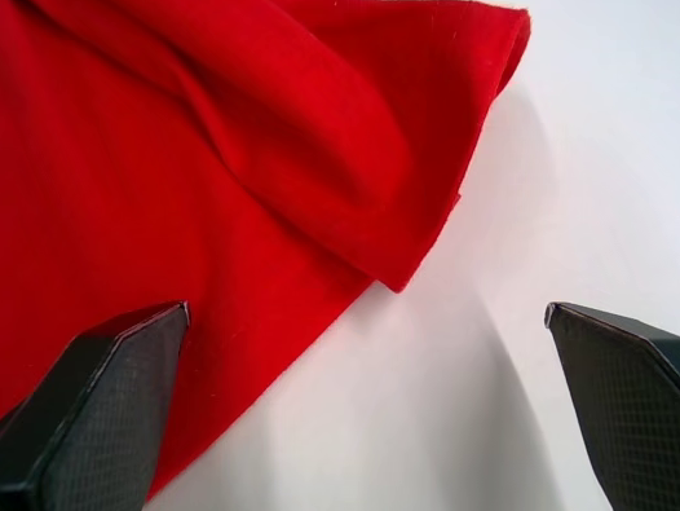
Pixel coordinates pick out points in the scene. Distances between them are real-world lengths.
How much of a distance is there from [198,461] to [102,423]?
0.115 ft

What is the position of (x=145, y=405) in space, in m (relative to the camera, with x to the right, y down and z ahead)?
(-0.030, 0.023, 0.078)

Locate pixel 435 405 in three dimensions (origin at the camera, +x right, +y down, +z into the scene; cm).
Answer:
(2.0, 3.2, 10.7)

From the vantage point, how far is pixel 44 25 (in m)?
0.132

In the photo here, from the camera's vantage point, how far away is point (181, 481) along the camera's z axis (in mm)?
93

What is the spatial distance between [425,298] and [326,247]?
0.086 feet

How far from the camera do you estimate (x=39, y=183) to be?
11.4cm

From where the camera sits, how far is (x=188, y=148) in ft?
0.401

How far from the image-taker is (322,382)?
0.105 m

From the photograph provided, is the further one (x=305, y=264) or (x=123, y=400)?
(x=305, y=264)

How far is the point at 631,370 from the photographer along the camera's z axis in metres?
0.072

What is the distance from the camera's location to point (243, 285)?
10.8cm

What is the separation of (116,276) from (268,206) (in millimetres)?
36

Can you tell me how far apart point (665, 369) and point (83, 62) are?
14.3cm

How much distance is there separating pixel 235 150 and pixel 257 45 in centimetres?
2.4

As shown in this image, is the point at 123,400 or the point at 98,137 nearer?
the point at 123,400

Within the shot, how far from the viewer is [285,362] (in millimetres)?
105

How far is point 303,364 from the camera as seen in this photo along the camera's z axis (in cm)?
10.6

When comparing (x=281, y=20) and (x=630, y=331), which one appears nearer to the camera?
(x=630, y=331)

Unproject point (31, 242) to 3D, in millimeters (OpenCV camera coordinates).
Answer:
(-66, -3, 108)

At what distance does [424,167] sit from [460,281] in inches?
1.12
